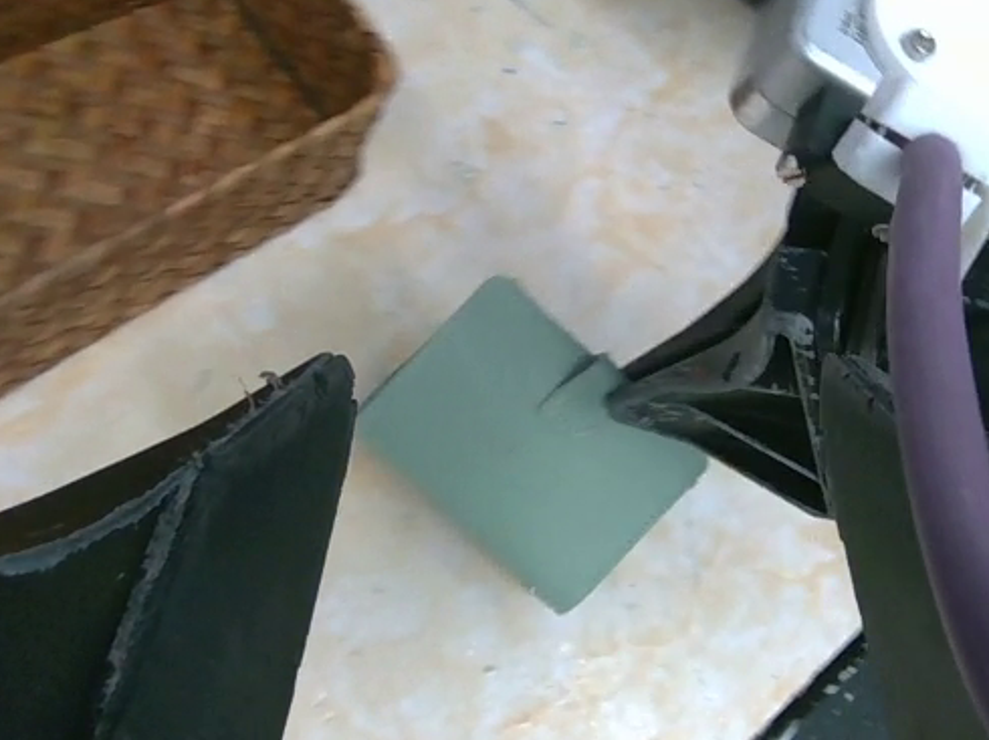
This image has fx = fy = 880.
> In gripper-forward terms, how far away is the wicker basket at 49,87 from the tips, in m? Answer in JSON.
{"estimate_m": 0.177}
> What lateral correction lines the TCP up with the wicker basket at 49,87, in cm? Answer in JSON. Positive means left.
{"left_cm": 20.0}
